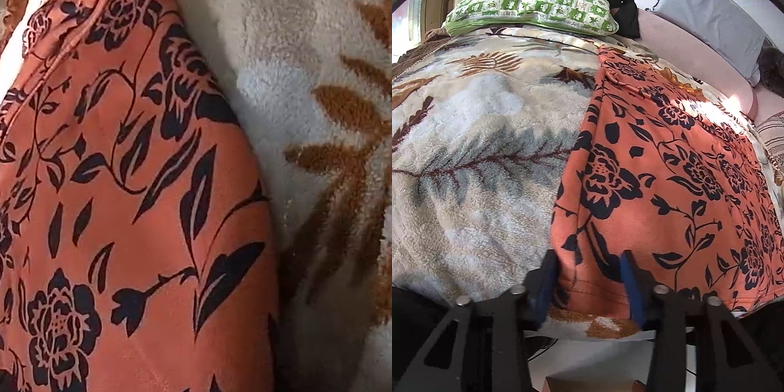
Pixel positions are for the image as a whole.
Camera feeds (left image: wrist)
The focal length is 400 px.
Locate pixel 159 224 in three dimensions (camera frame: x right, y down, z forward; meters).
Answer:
(-0.014, 0.011, 0.152)

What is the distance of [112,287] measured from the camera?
16.0cm

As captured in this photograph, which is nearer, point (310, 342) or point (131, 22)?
point (310, 342)

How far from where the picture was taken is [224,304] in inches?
4.07

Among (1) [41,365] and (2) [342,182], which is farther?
(1) [41,365]

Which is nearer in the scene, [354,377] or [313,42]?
[354,377]

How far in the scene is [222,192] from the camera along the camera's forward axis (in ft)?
0.405

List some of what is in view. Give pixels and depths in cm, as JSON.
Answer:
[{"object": "garment", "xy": [124, 250], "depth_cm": 16.2}]

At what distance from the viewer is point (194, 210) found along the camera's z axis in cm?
13.4

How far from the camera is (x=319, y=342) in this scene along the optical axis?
0.337 feet

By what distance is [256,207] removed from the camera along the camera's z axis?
116mm

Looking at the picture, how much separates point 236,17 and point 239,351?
127mm

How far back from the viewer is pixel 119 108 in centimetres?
19.9

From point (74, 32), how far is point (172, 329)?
236mm

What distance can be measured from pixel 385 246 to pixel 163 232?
84mm

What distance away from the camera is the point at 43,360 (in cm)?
19.1

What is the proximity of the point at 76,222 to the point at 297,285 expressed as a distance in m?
0.124

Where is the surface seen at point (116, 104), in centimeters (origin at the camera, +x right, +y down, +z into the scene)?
(-4.0, -4.9, 20.1)
